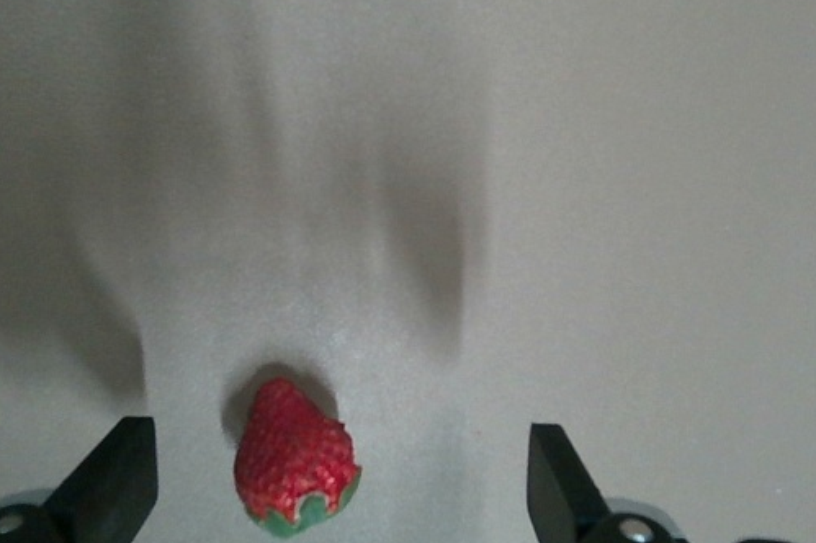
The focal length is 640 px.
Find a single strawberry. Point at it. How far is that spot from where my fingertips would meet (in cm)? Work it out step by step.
Where the fingertips would meet: pixel (343, 461), depth ≈ 16.4 cm
Single strawberry: pixel (293, 463), depth ≈ 15.2 cm
Ahead = object depth - fingertip depth = 15.2 - 16.4 = -1.2 cm
Right of the fingertips ≈ -1.1 cm
Down from the fingertips ≈ -0.4 cm
Total distance = √(ahead² + right² + down²) = √((-1.2)² + (-1.1)² + (-0.4)²) = 1.7 cm
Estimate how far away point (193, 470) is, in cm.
17.1
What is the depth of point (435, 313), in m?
0.18
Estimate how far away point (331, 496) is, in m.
0.15
